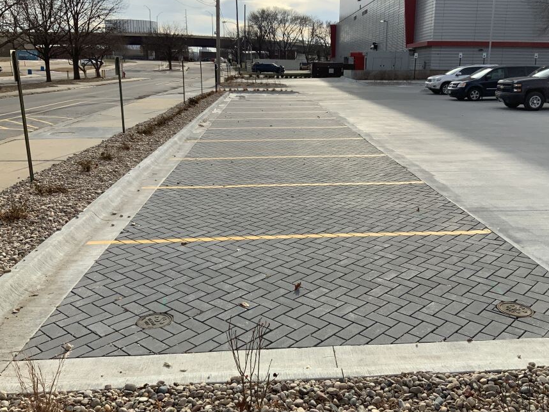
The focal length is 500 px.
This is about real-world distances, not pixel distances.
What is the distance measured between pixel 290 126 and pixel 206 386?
13123 mm

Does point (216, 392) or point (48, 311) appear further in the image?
point (48, 311)

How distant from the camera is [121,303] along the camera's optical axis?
14.1 ft

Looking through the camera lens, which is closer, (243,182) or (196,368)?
(196,368)

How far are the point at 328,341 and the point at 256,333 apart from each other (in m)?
0.56

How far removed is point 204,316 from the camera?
13.3ft

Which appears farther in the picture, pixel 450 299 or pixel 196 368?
pixel 450 299

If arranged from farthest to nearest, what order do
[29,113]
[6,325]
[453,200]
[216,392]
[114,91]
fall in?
[114,91]
[29,113]
[453,200]
[6,325]
[216,392]

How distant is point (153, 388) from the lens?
122 inches

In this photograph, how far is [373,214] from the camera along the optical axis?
21.9 ft

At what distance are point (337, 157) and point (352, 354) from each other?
24.2ft

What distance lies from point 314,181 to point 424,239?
3102 millimetres

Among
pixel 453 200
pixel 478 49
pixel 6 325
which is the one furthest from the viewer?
pixel 478 49

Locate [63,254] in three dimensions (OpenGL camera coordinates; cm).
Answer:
(-221, -51, -534)

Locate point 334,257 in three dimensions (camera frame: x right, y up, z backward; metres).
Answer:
(0.63, -0.53, -5.23)

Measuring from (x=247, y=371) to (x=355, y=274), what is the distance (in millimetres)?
1799

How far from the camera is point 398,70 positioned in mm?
53176

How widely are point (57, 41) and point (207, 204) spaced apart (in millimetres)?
47146

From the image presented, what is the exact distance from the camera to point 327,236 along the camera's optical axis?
5.83 metres

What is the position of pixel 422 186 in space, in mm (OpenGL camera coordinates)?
(2406, 311, -8052)

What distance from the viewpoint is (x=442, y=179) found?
849 centimetres

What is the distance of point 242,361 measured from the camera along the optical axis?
3.45 meters

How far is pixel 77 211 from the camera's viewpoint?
6.46 m
